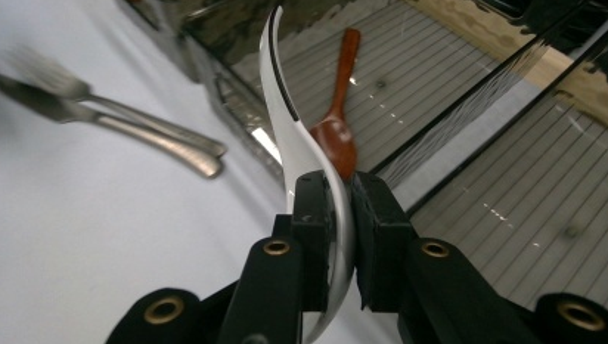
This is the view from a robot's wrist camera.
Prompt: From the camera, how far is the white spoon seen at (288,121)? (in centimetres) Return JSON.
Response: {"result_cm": 11.3}

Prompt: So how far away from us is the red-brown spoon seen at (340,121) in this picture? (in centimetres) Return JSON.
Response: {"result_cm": 24.0}

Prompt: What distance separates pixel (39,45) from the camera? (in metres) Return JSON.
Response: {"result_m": 0.296}

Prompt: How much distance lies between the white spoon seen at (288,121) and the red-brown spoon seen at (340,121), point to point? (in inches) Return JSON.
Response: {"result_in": 5.2}

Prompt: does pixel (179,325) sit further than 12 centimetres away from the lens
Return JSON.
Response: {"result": false}

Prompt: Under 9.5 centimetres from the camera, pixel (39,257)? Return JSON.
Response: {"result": false}

